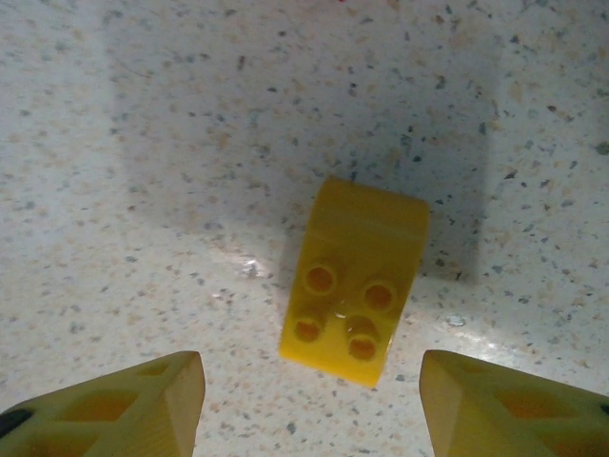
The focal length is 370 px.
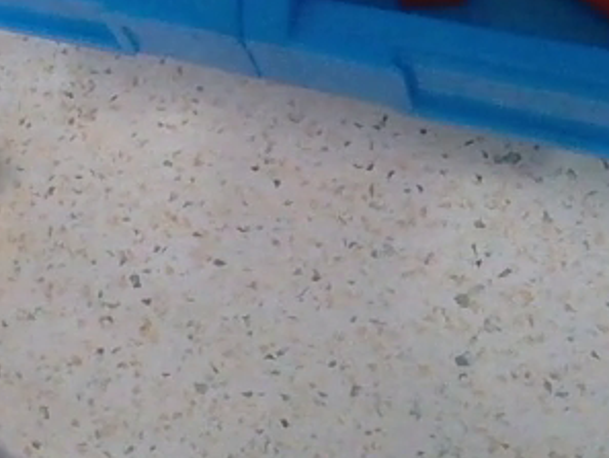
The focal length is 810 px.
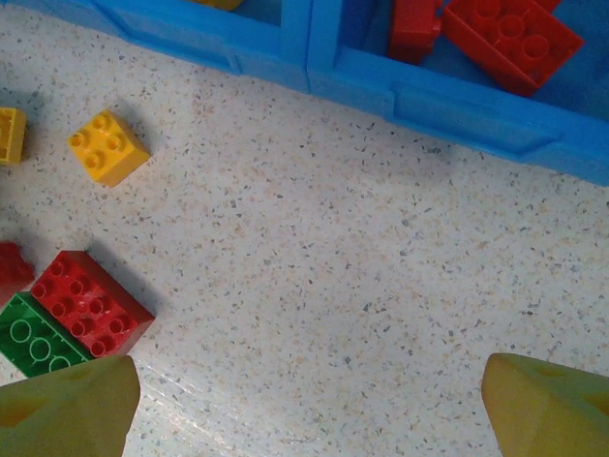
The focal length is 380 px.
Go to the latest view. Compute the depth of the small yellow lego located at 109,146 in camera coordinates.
About 21 centimetres
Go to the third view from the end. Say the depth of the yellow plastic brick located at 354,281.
About 10 centimetres
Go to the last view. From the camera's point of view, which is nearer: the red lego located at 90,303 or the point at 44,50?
The red lego located at 90,303
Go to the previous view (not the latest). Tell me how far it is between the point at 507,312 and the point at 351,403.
About 5 centimetres
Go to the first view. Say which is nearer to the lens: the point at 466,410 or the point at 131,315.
The point at 466,410
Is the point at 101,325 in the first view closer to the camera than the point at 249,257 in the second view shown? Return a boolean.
True
